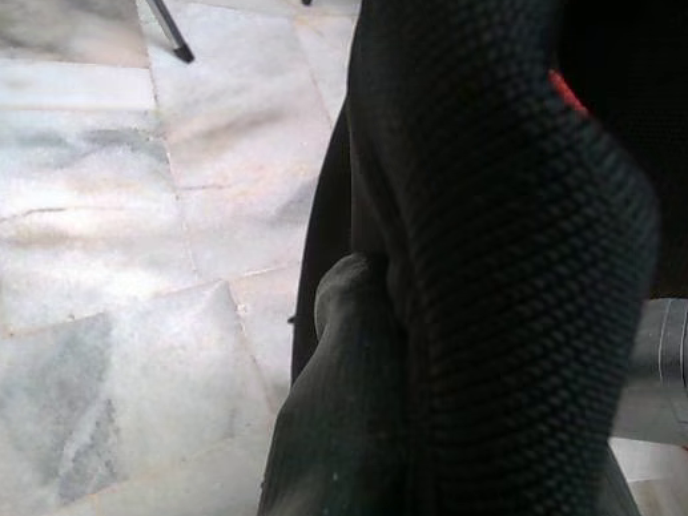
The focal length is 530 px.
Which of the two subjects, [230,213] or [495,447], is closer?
[495,447]

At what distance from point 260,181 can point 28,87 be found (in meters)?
0.430

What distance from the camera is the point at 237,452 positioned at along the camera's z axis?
737 millimetres

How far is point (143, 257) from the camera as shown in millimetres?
838

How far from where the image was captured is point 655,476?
0.833 metres

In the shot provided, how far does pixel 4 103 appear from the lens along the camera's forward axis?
0.928 meters

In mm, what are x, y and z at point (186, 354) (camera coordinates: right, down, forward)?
(-226, 140, 783)

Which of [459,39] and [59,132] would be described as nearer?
[459,39]

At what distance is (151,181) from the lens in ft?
2.974

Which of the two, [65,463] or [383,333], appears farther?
[65,463]

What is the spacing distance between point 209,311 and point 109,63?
0.539 meters

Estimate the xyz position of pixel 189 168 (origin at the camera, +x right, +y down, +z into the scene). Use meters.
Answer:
(-0.265, -0.155, 0.937)

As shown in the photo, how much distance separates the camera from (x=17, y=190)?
0.853 metres

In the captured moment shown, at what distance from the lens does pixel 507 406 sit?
64 mm

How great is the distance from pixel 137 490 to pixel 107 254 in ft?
1.131

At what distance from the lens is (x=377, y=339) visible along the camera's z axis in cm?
7.0

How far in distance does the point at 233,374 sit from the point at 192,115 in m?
0.493

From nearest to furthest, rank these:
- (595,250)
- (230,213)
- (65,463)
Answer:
(595,250) < (65,463) < (230,213)

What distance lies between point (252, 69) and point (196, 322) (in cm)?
55.1

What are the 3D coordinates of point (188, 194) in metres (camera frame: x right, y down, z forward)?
(-0.260, -0.105, 0.909)

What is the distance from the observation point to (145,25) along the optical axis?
1083 mm

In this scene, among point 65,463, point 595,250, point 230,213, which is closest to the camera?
point 595,250
